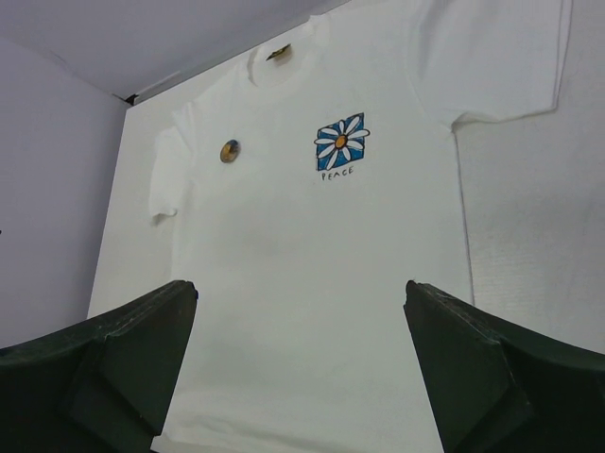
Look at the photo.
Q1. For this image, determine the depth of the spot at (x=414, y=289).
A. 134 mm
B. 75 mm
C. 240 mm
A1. A. 134 mm

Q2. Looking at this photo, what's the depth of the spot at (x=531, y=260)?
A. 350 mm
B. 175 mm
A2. A. 350 mm

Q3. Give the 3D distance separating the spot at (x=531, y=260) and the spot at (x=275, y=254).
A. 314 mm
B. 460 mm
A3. A. 314 mm

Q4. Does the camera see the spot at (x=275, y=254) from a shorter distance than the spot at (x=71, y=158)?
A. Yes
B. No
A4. A. Yes

